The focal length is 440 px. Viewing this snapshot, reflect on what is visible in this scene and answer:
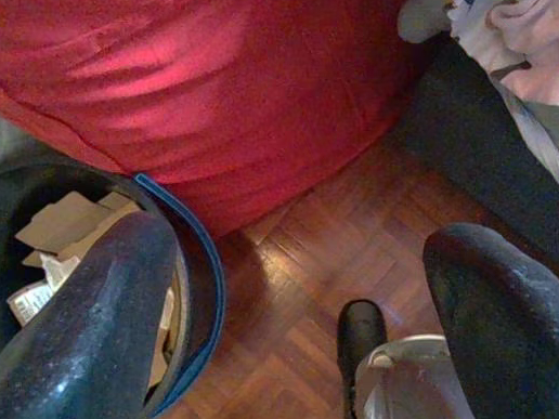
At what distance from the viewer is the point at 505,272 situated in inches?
2.94

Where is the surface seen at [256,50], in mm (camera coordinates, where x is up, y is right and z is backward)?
(127, -19, -351)

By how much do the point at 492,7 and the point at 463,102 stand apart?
135 mm

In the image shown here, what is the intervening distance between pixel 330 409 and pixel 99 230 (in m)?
0.41

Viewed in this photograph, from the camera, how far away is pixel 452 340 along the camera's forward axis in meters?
0.09

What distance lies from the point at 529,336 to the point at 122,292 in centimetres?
6.2

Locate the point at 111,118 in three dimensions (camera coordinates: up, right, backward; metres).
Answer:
(0.063, -0.118, -0.303)

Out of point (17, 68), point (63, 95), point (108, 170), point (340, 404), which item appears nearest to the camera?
point (17, 68)

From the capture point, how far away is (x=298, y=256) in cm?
66.3

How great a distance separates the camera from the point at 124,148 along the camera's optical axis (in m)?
0.35

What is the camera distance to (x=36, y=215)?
0.49m

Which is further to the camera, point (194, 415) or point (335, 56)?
point (194, 415)

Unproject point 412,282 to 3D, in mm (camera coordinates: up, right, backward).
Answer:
(-106, 192, -640)

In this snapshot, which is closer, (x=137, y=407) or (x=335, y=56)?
(x=137, y=407)

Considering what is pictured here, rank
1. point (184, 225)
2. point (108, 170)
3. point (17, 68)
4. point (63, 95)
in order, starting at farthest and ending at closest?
point (184, 225) > point (108, 170) > point (63, 95) > point (17, 68)

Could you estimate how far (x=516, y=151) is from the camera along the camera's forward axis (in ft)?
1.48

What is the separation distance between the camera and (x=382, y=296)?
25.24 inches

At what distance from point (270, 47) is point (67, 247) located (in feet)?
1.19

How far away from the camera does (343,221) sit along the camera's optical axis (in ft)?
2.17

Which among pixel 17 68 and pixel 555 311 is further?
pixel 17 68

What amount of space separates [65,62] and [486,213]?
58.9 centimetres

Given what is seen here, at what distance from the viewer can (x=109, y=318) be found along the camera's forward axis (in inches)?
2.50

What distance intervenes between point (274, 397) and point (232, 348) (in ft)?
0.31
